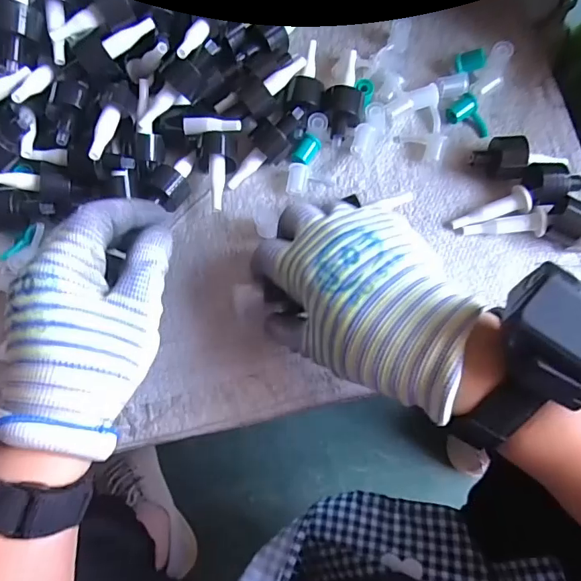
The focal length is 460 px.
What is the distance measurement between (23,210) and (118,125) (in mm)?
91

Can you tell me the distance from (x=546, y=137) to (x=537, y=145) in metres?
0.010

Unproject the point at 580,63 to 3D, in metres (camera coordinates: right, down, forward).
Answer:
(0.486, -0.380, 0.775)

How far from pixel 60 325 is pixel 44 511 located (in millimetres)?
88

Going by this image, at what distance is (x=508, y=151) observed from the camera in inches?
13.22

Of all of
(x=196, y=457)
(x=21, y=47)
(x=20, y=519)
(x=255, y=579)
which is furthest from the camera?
(x=196, y=457)

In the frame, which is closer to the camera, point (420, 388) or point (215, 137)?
point (420, 388)

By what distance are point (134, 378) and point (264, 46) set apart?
0.875 ft

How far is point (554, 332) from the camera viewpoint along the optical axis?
0.625 feet

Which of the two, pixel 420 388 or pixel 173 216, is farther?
pixel 173 216

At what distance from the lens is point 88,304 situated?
23.7 centimetres

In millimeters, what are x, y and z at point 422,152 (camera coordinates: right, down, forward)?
(103, -108, 361)

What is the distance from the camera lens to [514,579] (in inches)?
12.96

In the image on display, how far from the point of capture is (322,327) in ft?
0.843

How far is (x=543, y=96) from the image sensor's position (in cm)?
36.9

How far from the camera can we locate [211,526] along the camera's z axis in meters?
0.662

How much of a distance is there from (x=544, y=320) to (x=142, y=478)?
61.3cm

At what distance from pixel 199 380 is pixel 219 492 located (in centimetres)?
40.8

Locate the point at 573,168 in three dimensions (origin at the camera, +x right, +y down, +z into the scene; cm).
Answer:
(22.0, -9.5, 36.0)

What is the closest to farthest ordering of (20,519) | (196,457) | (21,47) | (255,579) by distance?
(20,519)
(21,47)
(255,579)
(196,457)

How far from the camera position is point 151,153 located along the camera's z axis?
1.144ft

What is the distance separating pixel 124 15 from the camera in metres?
0.316

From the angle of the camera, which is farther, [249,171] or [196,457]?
[196,457]
